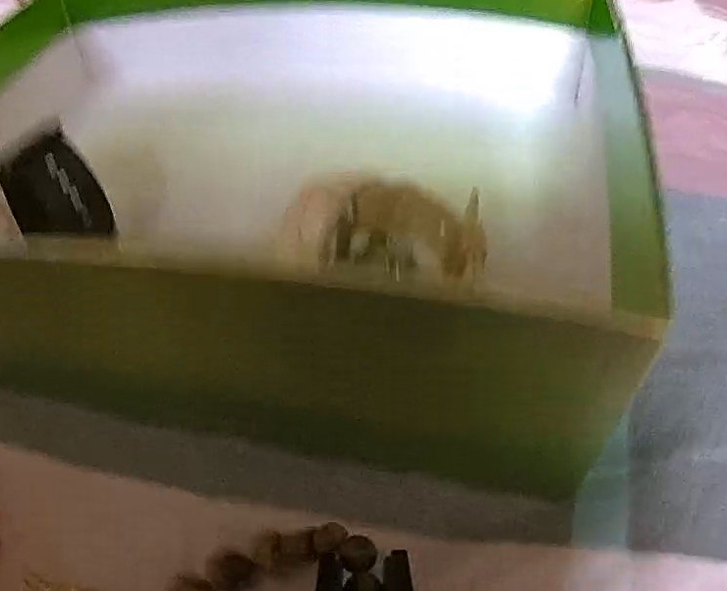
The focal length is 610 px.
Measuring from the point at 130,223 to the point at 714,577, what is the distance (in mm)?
232

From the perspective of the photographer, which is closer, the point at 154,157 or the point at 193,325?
the point at 193,325

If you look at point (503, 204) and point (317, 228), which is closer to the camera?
point (317, 228)

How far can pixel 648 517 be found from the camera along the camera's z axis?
13.7 cm

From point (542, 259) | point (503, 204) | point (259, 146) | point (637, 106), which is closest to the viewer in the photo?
point (637, 106)

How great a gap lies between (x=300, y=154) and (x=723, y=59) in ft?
0.908

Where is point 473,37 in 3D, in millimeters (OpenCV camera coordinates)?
(48, -119, 255)

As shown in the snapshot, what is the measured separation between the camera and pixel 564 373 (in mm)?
103

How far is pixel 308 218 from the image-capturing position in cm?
15.7

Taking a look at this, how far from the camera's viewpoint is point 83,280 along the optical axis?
116 mm

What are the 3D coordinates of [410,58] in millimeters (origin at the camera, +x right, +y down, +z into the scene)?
(21, -112, 269)

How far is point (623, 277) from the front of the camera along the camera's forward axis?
0.418 ft

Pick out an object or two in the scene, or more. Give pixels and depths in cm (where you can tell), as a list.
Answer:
- brown bracelet (237,564)
- box (229,366): 13.0 cm

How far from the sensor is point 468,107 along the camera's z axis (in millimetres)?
265

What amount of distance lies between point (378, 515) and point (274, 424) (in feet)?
0.114

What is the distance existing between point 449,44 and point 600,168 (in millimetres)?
116

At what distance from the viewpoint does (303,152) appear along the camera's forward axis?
247 mm

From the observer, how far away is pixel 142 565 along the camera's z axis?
137mm
